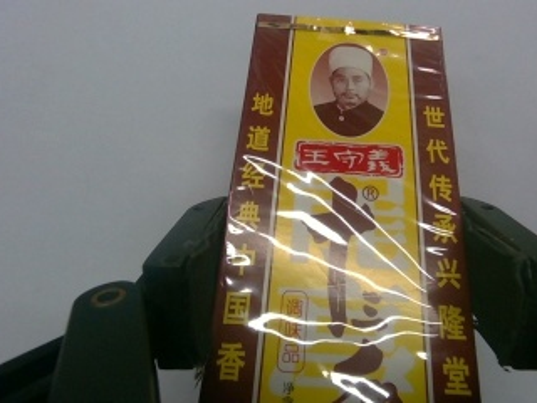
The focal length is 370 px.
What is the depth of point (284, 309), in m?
0.079
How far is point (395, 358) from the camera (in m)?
0.076
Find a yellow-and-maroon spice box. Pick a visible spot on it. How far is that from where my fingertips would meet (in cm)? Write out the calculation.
Where the fingertips would meet: at (335, 222), depth ≈ 11.2 cm
Yellow-and-maroon spice box: at (343, 323), depth ≈ 7.8 cm
Forward = object depth − fingertip depth = 7.8 − 11.2 = -3.4 cm
Right of the fingertips ≈ -0.1 cm
Down from the fingertips ≈ 2.0 cm
Distance = √(forward² + right² + down²) = √((-3.4)² + (-0.1)² + 2.0²) = 3.9 cm
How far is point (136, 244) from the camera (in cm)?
13.7
